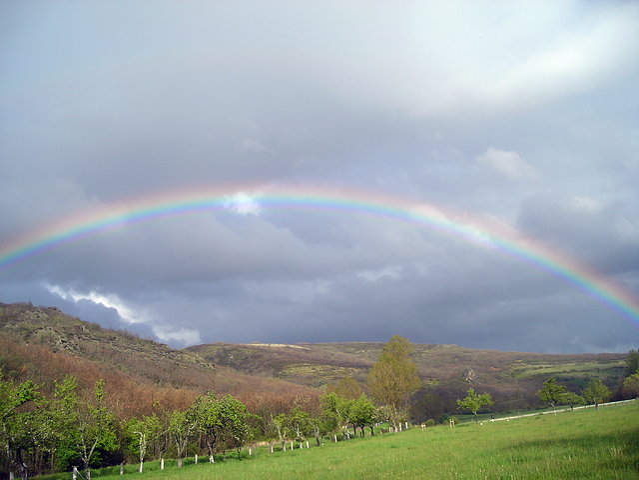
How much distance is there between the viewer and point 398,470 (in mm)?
25766

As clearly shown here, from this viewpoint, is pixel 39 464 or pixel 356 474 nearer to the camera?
pixel 356 474

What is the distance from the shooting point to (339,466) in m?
33.1

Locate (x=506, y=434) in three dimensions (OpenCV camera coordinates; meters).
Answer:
(20.39, 21.15, 46.06)

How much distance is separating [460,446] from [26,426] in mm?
40919

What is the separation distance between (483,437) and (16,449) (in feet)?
158

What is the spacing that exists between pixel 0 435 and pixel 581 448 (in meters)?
48.5

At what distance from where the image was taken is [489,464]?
23.5m

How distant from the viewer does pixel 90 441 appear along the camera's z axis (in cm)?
4884

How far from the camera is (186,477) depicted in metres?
35.8

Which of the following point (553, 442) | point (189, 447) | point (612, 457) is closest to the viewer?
point (612, 457)

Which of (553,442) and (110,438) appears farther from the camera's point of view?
(110,438)

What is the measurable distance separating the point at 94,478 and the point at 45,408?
30.8 ft

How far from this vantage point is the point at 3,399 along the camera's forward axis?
1668 inches

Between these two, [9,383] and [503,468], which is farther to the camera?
[9,383]

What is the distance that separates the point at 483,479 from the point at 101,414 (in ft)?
147

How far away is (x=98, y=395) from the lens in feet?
161

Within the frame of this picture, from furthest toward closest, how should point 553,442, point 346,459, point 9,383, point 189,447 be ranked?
1. point 189,447
2. point 9,383
3. point 346,459
4. point 553,442

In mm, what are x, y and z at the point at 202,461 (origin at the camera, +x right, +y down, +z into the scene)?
(-16937, 31927, 61062)

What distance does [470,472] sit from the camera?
69.0 feet

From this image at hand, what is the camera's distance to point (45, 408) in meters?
46.8

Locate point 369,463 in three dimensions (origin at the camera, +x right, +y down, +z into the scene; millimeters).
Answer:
(3871, 17130, 32469)

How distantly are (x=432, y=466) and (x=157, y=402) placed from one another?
205 feet
